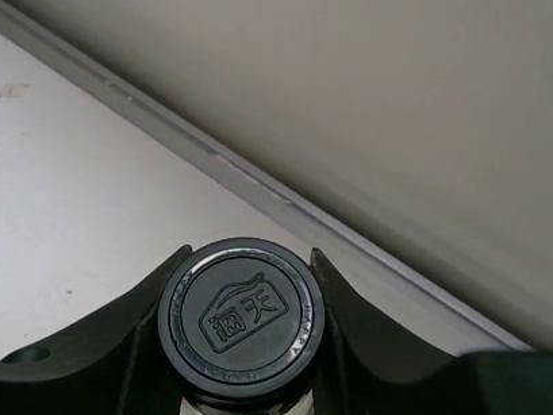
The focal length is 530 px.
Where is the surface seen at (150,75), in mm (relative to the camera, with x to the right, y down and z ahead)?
(-139, -147, 583)

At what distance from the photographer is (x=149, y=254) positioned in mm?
463

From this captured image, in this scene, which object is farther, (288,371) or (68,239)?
(68,239)

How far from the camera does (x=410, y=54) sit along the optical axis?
36.3cm

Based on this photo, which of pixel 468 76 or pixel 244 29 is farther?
pixel 244 29

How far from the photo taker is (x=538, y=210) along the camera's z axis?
0.375 meters

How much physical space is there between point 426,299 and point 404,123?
0.532ft

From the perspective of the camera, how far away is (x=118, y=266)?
45.3cm

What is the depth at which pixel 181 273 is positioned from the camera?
0.104 m

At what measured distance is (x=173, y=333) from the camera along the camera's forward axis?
9.8cm

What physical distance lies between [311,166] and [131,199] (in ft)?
0.565

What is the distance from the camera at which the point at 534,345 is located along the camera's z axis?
0.463 meters

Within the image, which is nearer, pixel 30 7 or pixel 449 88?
pixel 449 88

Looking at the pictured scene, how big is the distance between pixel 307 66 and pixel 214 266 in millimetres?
352

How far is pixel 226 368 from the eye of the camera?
93 mm

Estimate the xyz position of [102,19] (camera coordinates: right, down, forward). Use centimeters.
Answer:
(-19.2, -20.7, 57.7)

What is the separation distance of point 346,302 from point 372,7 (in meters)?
0.302

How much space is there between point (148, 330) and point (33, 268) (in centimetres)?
39.8

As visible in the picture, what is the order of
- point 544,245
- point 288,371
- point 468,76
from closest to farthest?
point 288,371 → point 468,76 → point 544,245

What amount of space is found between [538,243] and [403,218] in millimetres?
112

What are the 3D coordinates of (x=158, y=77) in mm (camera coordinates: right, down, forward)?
(-128, -142, 575)

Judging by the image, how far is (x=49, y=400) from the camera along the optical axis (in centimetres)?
5.4

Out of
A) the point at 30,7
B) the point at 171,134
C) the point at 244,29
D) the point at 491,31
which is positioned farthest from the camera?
the point at 30,7
